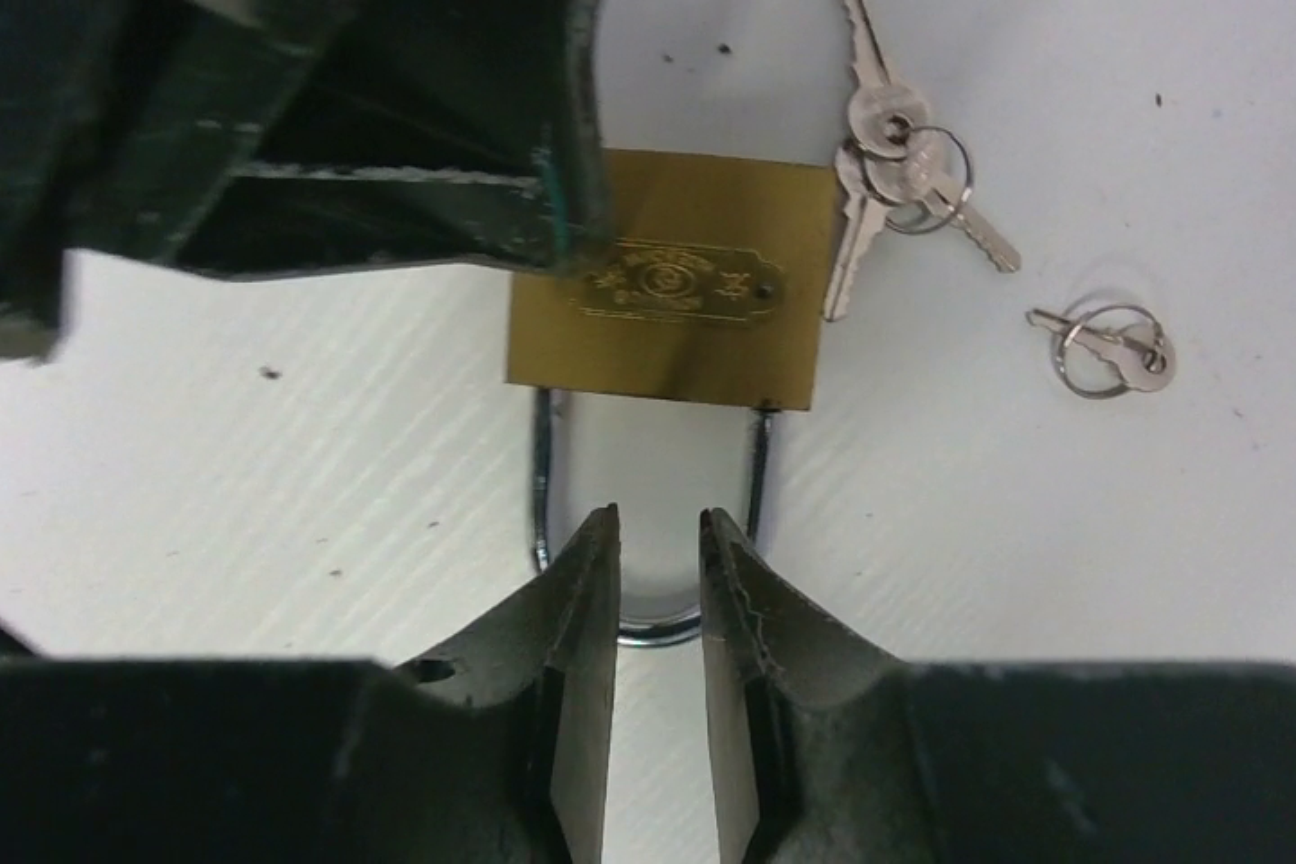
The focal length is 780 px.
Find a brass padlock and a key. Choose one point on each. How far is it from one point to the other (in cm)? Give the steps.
Brass padlock: at (683, 324), depth ≈ 16.1 cm
Key: at (868, 211), depth ≈ 17.2 cm
Gap in the image plane ≈ 4.9 cm
Depth gap = 17.2 - 16.1 = 1.1 cm
Straight-line distance = sqrt(gap in the image plane^2 + depth gap^2) = sqrt(4.9^2 + 1.1^2) = 5.0 cm
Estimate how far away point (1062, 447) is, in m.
0.18
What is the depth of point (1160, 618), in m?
0.19
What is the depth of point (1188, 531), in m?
0.18
